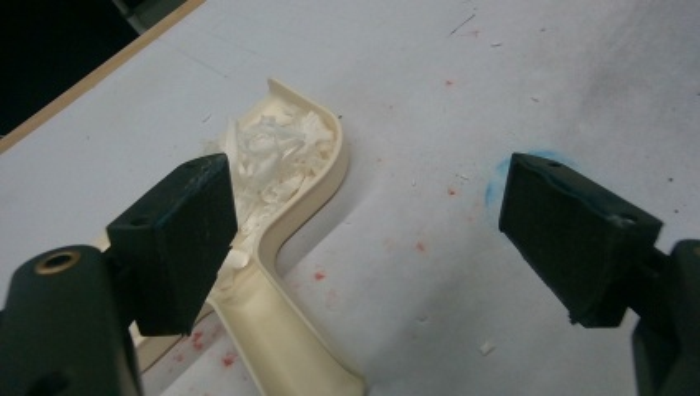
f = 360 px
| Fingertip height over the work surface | 5 cm. |
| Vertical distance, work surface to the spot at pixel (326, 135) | 2 cm. |
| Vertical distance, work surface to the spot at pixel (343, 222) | 0 cm. |
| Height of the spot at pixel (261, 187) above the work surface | 2 cm. |
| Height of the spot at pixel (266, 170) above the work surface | 3 cm. |
